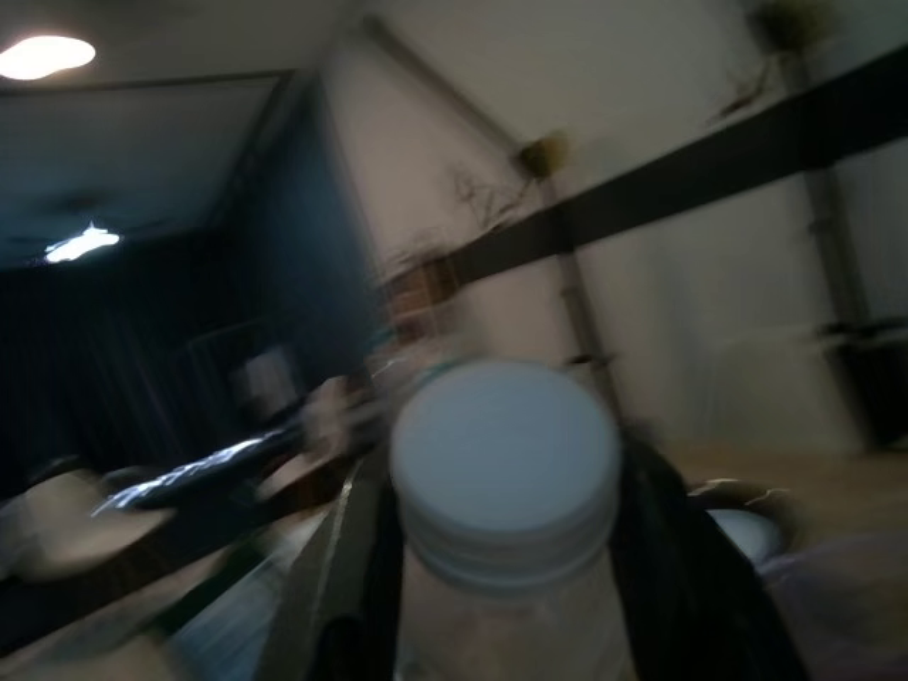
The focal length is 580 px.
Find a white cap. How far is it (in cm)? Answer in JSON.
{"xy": [504, 468], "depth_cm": 8.1}
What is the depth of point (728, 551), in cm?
7.5
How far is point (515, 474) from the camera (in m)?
0.080
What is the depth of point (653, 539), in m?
0.074
